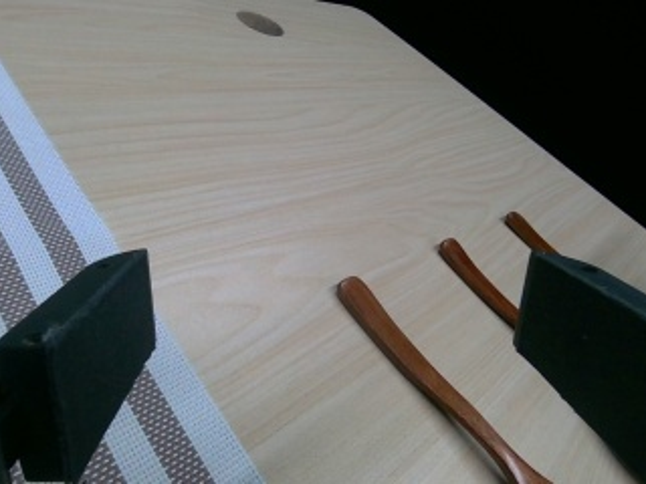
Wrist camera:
Tell me the distance from the viewpoint to the point at (53,87). Roughly is fine. Write numbers in words.
Answer:
twenty-four centimetres
does the point at (313,267) sit closer to the lens than the point at (445,214) does
Answer:
yes
Taking the point at (65,297) as the closer one, how much farther is the point at (346,285)? Roughly is fine. Write numbers in words.
Answer:
fifteen centimetres
Find the distance between the point at (97,210) and the camera. Roughly is fine. Write numbers in words.
Answer:
nineteen centimetres
For this image, determine the depth of the point at (89,188). Roughly is fine. Write numbers in words.
Answer:
twenty centimetres
What's the spatial distance between the point at (53,87) and the point at (65,297)? Roughly is fine. Write numbers in words.
Answer:
twenty-two centimetres
